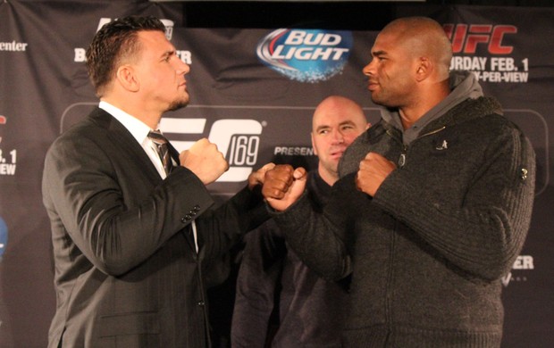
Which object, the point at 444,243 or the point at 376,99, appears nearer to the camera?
the point at 444,243

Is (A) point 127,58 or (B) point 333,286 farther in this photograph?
(B) point 333,286

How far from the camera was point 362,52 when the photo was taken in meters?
3.84

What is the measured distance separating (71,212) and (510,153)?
4.21ft

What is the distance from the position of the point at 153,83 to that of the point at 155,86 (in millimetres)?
10

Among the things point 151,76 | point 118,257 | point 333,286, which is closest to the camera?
point 118,257

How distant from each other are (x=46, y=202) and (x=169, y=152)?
477 millimetres

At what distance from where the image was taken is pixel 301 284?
3.42 metres

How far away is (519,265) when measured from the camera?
3.82 m

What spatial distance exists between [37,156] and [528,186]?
245cm

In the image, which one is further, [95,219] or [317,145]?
[317,145]

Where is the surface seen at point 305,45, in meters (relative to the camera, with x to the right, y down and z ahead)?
(0.15, -0.67, 3.87)

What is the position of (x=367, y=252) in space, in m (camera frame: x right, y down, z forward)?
(0.29, 0.25, 2.40)

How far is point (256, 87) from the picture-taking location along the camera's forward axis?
383 cm

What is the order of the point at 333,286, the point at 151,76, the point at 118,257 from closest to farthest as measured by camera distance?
the point at 118,257 < the point at 151,76 < the point at 333,286

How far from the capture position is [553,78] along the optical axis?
3889 millimetres

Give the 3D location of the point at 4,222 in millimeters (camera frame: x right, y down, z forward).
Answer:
(-1344, 240, 3684)

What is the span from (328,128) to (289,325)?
0.97 meters

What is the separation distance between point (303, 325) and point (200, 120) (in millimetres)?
1171

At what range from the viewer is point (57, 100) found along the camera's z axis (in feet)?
12.2

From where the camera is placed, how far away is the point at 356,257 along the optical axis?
2459 millimetres

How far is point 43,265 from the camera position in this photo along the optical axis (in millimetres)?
3697

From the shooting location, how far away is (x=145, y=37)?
243cm
